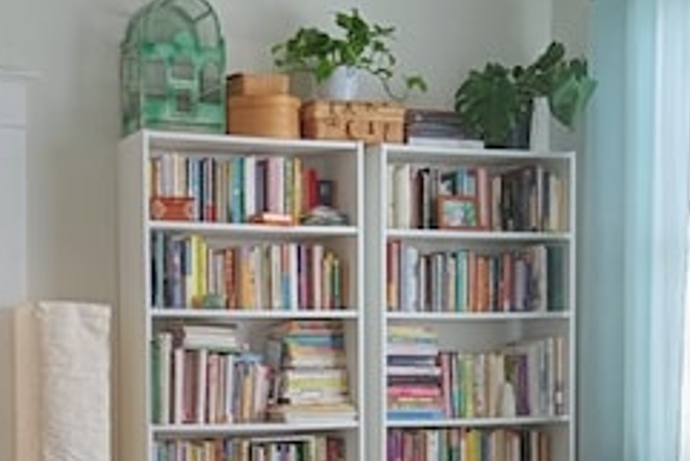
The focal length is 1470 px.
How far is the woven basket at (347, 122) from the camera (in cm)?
489.1
